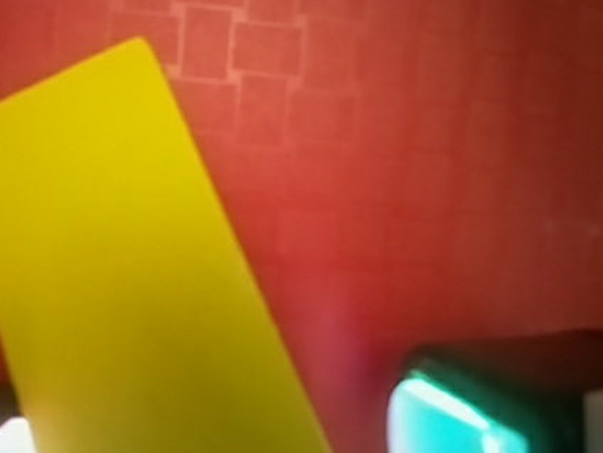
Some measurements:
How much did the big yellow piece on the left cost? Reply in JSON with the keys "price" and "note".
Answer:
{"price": null, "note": "The photo doesn't show what it cost, so I can't tell."}
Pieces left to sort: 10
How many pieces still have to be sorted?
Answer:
There are 10 pieces left to sort.
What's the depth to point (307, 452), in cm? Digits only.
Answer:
6.7
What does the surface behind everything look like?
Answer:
Red with a tile-like pattern
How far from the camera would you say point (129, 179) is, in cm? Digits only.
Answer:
6.6
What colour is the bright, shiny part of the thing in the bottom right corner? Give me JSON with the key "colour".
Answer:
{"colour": "teal"}
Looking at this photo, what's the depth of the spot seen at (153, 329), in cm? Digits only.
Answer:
6.5
